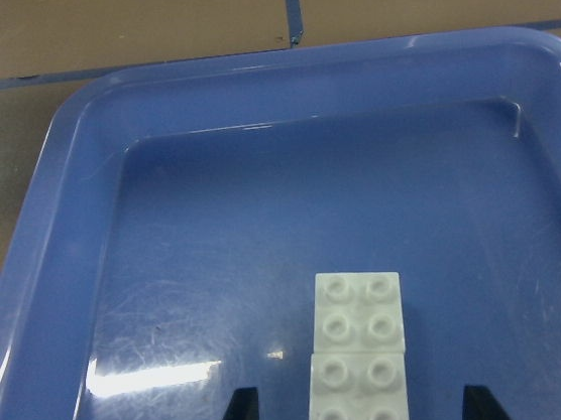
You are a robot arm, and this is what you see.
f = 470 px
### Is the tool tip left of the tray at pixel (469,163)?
Yes

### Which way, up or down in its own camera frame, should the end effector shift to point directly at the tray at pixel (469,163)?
Up

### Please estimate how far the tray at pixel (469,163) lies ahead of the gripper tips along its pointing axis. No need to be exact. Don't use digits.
Nine centimetres

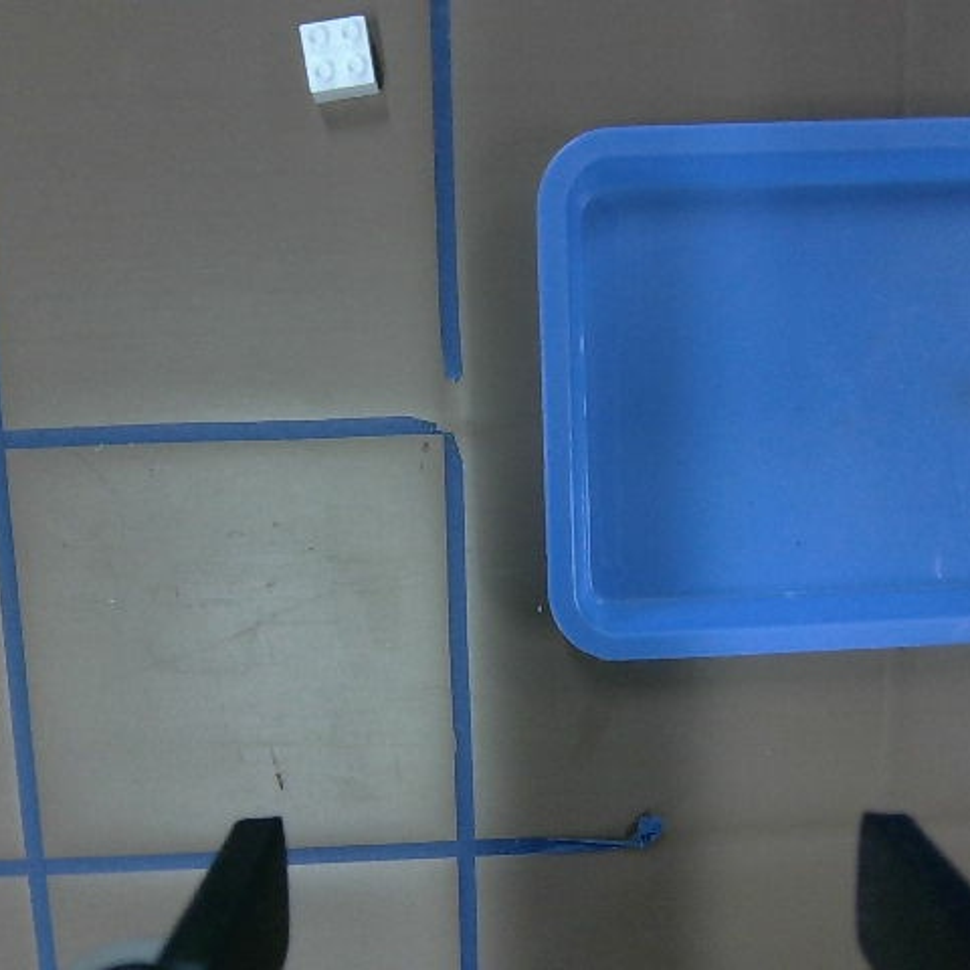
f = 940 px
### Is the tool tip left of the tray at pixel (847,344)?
Yes

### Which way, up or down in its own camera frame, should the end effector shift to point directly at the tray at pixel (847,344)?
Up

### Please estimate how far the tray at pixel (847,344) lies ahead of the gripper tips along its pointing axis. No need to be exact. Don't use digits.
Thirty-four centimetres

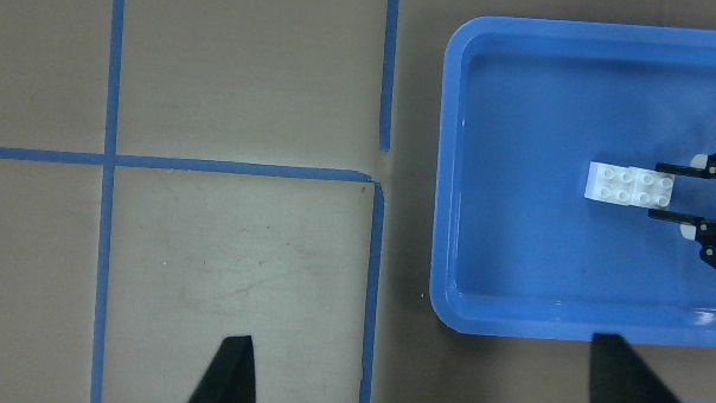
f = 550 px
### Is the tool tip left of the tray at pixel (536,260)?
Yes

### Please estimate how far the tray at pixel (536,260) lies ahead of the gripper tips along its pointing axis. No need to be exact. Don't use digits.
Thirty-three centimetres

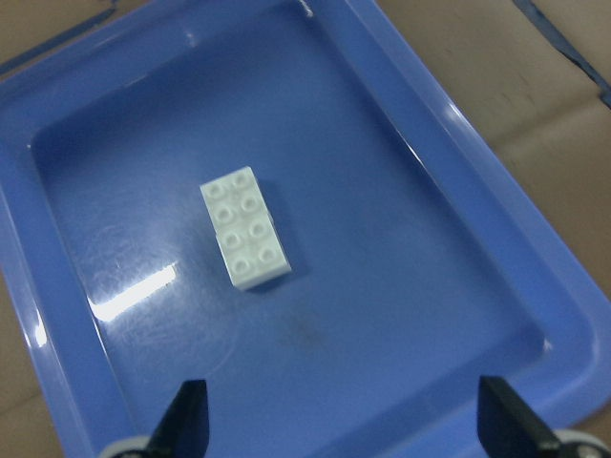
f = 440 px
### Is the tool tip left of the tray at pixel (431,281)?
Yes

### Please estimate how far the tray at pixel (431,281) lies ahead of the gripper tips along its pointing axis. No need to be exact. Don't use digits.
Nine centimetres

